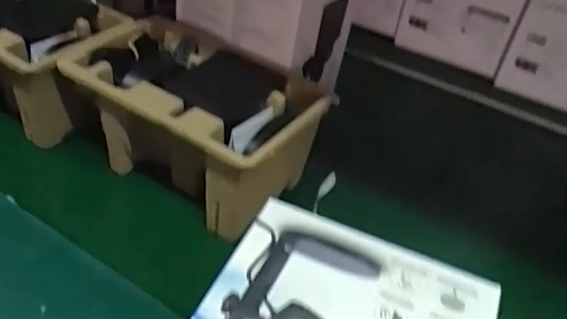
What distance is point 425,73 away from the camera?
2.879 feet

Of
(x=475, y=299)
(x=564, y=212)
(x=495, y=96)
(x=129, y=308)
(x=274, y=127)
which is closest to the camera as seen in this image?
(x=475, y=299)

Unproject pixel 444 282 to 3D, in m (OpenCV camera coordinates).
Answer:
(0.095, 0.074, 0.348)

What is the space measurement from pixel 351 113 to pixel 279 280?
507 millimetres

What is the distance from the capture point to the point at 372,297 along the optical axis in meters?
0.326

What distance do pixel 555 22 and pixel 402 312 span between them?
1.904 feet

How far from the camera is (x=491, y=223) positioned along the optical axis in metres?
0.803

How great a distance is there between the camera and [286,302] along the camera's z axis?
1.026ft

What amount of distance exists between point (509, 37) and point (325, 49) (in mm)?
307

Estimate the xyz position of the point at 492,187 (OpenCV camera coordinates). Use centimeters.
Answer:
(27.5, 3.9, 79.4)

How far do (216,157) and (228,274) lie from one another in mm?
143

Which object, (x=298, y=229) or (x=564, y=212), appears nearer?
(x=298, y=229)

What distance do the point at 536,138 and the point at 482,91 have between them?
0.112 metres

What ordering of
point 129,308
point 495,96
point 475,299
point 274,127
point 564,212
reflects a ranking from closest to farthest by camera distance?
1. point 475,299
2. point 129,308
3. point 274,127
4. point 564,212
5. point 495,96

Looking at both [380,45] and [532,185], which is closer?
[532,185]

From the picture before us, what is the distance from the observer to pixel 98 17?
62.6 centimetres

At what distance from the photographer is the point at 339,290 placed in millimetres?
327

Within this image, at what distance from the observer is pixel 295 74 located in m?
0.557

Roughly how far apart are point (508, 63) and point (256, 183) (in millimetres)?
486

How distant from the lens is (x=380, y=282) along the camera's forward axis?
13.22 inches

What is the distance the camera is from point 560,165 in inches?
30.61

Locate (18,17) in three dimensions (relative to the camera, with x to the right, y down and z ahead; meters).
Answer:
(-0.306, -0.165, 0.622)

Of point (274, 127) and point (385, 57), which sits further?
point (385, 57)
